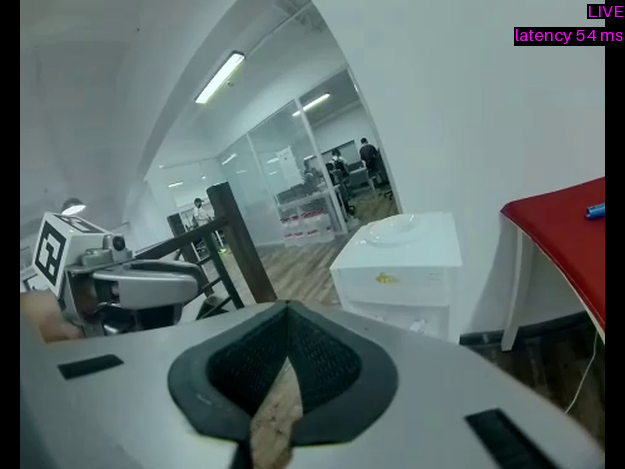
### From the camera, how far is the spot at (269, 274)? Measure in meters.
roughly 2.7 metres

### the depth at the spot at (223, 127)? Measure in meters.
roughly 3.2 metres

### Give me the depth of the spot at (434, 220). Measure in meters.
roughly 0.5 metres

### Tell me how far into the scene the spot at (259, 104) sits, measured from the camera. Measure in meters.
roughly 2.7 metres

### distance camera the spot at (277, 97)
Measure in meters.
roughly 2.5 metres

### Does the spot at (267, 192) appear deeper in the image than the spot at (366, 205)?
no

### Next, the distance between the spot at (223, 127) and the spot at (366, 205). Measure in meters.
roughly 3.6 metres

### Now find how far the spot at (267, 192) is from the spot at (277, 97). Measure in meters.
roughly 1.7 metres

